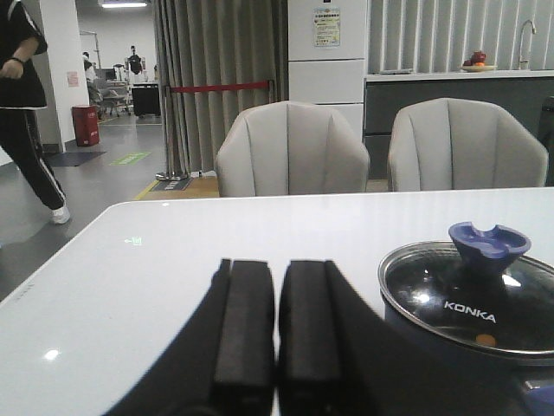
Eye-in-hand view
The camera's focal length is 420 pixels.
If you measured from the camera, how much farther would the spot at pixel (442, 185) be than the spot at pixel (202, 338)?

Close to 1314 millimetres.

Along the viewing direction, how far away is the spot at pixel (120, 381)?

397 millimetres, roughly.

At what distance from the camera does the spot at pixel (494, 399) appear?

Depth: 67 millimetres.

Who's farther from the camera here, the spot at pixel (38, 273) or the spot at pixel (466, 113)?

The spot at pixel (466, 113), by depth.

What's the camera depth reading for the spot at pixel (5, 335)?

Maybe 469 millimetres.

